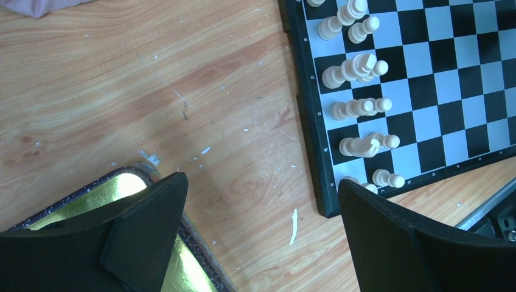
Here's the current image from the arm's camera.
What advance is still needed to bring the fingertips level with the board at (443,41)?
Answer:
That'd be 6.8 inches.
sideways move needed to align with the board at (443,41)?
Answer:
About 7.0 inches right.
